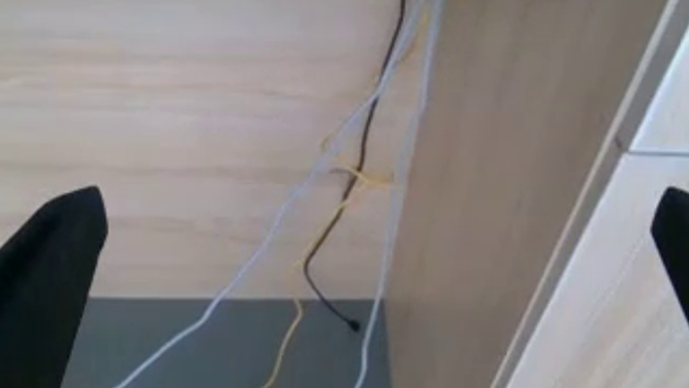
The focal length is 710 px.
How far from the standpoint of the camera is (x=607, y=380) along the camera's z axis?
2.090ft

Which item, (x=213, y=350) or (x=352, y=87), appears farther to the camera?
(x=213, y=350)

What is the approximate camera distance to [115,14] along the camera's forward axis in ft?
3.08

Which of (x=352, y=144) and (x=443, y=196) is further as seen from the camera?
(x=352, y=144)

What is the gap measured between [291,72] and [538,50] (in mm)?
460

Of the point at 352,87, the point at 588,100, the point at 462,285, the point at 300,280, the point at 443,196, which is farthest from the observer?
the point at 300,280

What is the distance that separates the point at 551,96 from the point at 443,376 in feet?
1.42

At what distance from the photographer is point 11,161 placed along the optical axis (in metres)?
1.10

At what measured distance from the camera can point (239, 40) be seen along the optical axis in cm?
97.1

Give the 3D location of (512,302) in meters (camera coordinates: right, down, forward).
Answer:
(0.150, 0.100, 0.651)

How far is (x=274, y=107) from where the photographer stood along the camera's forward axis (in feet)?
3.43

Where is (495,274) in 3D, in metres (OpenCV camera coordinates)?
(0.146, 0.082, 0.707)

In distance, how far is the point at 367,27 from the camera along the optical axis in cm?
96.3

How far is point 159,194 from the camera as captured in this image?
115.8 cm

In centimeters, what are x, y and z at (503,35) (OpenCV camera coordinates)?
(14.9, -14.4, 69.9)

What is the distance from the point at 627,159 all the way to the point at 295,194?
751 millimetres

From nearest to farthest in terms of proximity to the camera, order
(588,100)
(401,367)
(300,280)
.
1. (588,100)
2. (401,367)
3. (300,280)

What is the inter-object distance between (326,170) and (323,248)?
178 millimetres

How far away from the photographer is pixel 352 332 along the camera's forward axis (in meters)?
1.31

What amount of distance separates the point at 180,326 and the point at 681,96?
1048 mm

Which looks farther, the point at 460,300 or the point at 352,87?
the point at 352,87

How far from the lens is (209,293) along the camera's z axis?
1340 mm

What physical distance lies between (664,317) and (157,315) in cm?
95.8
